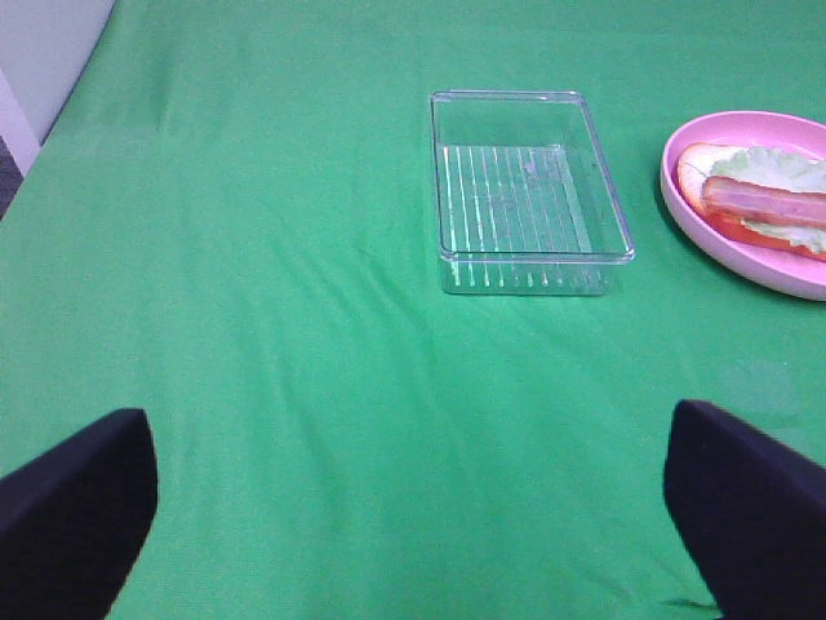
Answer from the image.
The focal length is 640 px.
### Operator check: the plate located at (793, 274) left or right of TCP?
Right, as far as I can tell.

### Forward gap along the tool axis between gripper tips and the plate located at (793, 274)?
About 12.6 in along the axis.

